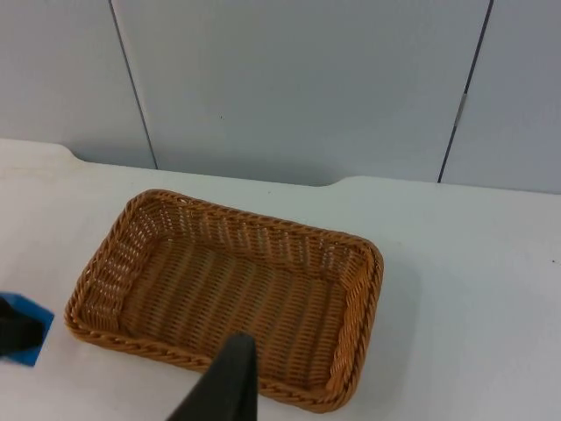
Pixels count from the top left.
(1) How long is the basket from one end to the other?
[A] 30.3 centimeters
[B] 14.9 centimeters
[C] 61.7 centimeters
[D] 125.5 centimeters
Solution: A
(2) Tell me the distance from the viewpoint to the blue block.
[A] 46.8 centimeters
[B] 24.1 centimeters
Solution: A
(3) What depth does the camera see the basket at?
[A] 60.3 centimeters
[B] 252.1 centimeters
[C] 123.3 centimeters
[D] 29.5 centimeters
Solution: A
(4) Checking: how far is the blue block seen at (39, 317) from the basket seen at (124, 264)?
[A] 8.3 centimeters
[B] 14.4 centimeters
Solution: B
